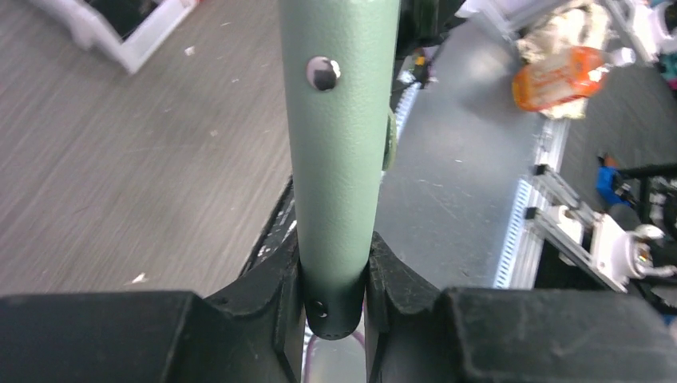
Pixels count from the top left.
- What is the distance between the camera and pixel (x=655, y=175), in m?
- 3.19 m
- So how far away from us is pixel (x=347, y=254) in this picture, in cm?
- 10 cm
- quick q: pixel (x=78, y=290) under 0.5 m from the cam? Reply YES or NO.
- YES
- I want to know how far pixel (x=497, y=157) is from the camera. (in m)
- 0.73 m
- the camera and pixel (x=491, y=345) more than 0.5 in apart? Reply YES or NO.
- YES
